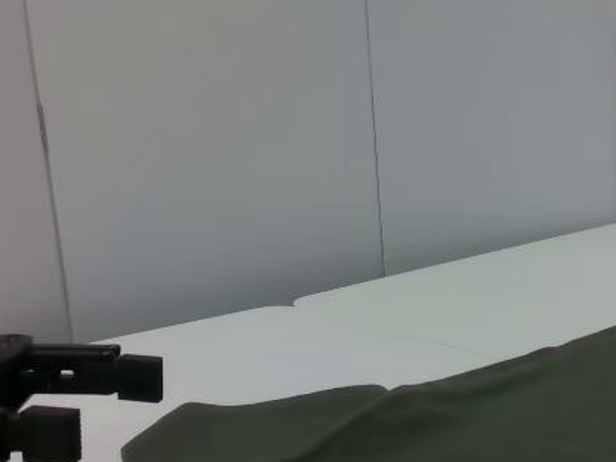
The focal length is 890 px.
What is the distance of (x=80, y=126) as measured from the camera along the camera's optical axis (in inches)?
38.20

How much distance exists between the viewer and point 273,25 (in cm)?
106.1

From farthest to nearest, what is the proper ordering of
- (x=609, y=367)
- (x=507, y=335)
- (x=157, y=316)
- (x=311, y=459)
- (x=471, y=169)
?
(x=471, y=169), (x=157, y=316), (x=507, y=335), (x=609, y=367), (x=311, y=459)

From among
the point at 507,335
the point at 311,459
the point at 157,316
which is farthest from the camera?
the point at 157,316

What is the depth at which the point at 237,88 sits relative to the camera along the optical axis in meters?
1.048

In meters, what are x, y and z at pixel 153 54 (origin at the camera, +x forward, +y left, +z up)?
(1.000, 0.168, 0.193)

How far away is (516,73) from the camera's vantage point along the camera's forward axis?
1.214 m

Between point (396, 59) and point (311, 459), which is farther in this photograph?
point (396, 59)

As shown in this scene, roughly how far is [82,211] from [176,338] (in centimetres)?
19.5

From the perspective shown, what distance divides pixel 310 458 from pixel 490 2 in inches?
32.79

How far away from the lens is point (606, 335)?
72.4 cm

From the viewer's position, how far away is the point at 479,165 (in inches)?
47.62

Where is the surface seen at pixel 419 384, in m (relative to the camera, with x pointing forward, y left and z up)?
(0.659, -0.083, -0.114)

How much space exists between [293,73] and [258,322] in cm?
32.8

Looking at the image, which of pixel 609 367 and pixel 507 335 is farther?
pixel 507 335

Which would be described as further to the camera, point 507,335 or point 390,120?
point 390,120

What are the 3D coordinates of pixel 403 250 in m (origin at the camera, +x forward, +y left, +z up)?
(1.175, -0.126, -0.026)

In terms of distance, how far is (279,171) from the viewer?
1.081 meters

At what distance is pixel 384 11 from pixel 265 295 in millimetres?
383

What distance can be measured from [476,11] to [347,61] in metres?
0.202

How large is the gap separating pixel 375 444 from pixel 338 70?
2.175 ft

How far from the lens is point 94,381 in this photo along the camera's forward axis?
483 millimetres

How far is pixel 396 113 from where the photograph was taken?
114.6cm
